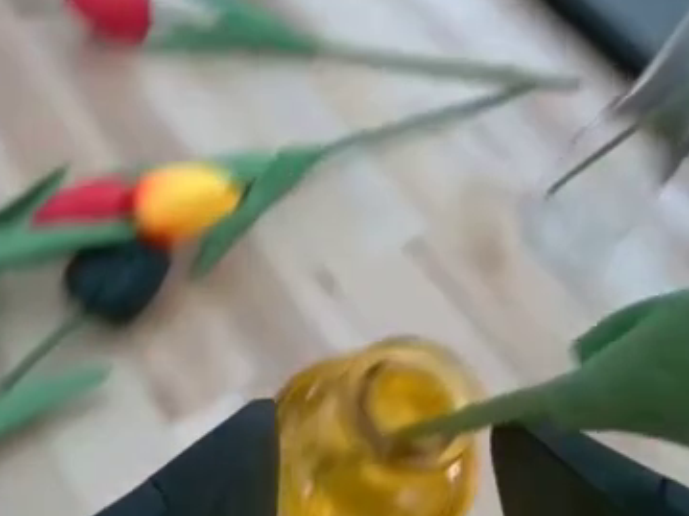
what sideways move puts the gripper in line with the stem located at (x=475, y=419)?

right by 1.5cm

